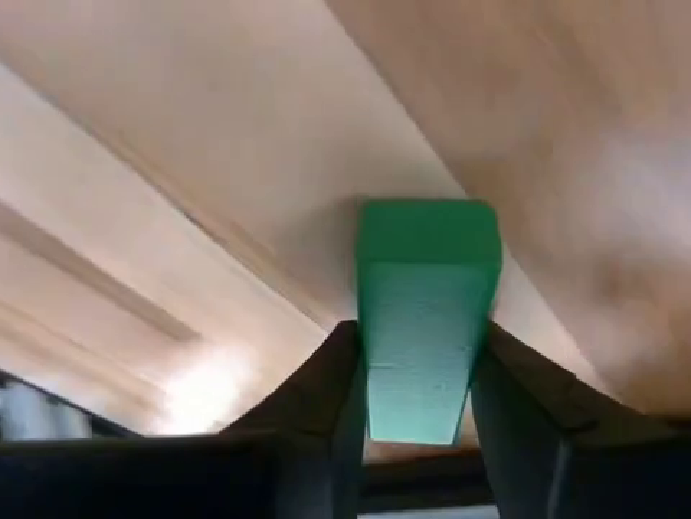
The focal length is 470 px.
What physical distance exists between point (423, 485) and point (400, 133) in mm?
139

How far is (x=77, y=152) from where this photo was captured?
0.099 metres

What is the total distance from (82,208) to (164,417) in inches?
4.37

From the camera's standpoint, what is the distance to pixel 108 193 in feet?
0.350

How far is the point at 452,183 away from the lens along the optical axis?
8.6cm

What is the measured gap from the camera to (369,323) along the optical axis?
9.0cm

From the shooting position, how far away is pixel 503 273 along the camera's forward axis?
0.100 metres

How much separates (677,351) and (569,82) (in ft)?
0.253

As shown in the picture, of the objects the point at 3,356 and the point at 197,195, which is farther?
the point at 3,356

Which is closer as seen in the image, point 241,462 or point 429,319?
point 241,462

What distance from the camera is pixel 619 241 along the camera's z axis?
88 millimetres

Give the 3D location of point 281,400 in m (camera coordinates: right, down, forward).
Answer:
(-0.009, 0.020, 0.069)

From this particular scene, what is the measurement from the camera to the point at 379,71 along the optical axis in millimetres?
74

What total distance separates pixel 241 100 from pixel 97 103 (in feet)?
0.093

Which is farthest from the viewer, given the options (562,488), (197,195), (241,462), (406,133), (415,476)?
(415,476)

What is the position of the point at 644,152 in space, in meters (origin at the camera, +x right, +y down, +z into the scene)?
(0.049, -0.018, 0.074)

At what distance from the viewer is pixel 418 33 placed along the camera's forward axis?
6.9cm

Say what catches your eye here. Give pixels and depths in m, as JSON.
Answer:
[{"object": "green block", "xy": [428, 312], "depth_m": 0.085}]
